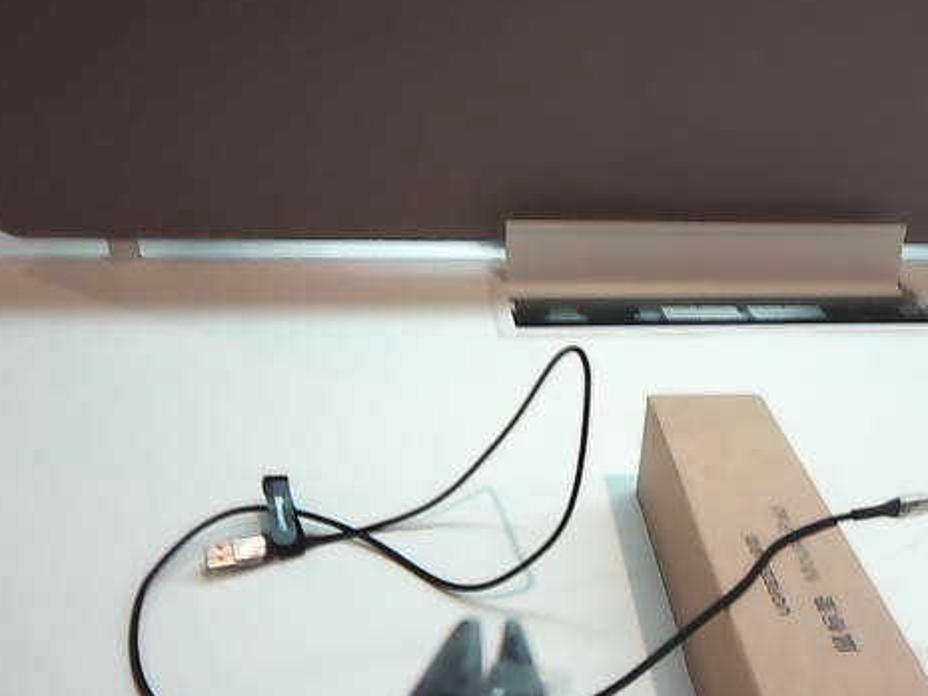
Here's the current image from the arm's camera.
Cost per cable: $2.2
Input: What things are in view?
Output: A black USB cable with a strap, a brown cardboard box, a white desk with an open cable slot, a dark panel, and dark gripper tips.
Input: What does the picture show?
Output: It shows a white desk with a looped black USB cable and a cardboard box, seen from above a gripper.
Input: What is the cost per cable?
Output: $2.2 per cable
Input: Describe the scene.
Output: A black cable with a USB plug lies looped on a white desktop, with its other end passing over a long brown cardboard box on the right. Behind them is an open flap over a slot in the desk and a large dark panel. The tips of a dark gripper show at the bottom edge.
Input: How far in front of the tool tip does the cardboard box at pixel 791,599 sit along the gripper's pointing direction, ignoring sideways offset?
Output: ~192 mm
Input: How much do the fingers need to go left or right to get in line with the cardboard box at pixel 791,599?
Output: right 92 mm
